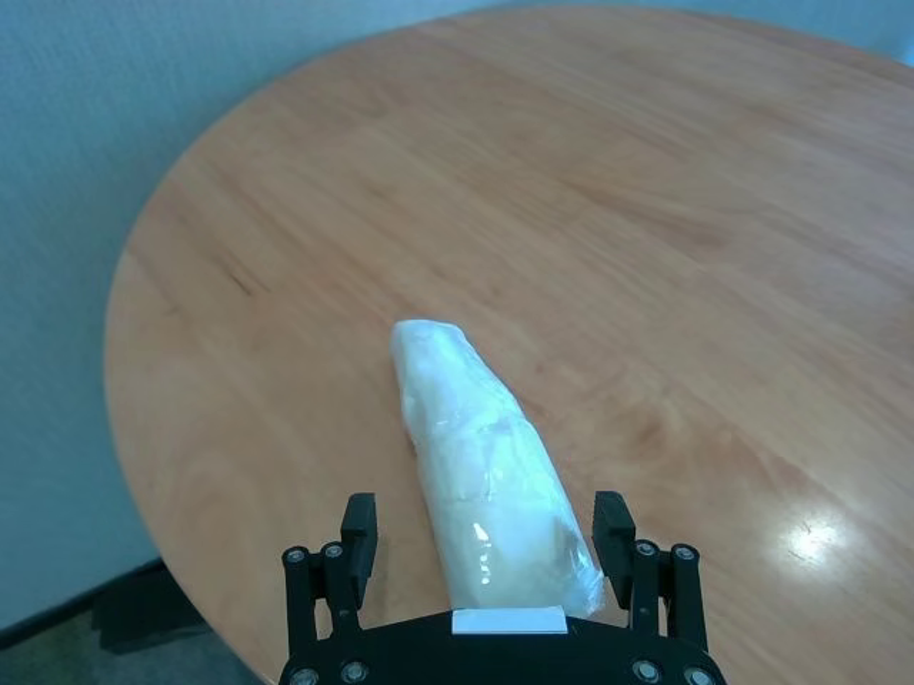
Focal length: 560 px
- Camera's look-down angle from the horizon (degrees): 51
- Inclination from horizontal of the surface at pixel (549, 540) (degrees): 15
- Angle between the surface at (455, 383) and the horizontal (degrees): 10
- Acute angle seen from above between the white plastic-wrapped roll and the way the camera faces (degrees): 15
